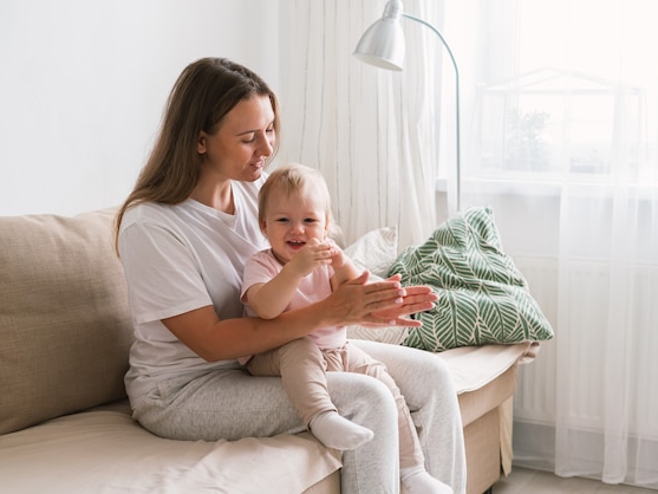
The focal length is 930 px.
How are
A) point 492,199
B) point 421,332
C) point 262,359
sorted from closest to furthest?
point 262,359 → point 421,332 → point 492,199

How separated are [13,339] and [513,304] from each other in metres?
1.38

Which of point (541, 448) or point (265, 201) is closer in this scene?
point (265, 201)

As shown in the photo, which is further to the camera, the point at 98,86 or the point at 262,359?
the point at 98,86

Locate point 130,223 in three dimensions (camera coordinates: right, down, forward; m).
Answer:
(-0.42, -0.05, 1.95)

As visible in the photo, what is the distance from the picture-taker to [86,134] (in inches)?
106

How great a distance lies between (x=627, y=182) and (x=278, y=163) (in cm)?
130

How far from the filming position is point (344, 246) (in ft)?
10.8

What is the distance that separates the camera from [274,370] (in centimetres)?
195

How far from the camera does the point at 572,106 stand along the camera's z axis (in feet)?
9.84

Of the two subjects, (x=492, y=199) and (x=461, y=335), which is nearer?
(x=461, y=335)

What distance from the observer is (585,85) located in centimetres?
298

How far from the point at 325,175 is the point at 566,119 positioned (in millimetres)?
906

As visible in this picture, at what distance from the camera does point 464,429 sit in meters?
2.58

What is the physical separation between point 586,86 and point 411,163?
64 centimetres

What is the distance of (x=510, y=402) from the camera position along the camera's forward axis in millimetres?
2941

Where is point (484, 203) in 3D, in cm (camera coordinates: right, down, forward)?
(53, -15, 319)

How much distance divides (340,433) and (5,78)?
52.6 inches

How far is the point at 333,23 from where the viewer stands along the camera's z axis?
3.33m

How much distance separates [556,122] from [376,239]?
71cm

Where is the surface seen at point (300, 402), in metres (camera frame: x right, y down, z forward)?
(-0.06, 0.30, 1.82)

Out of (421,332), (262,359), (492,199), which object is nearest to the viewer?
(262,359)

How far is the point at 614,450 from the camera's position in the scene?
298 cm
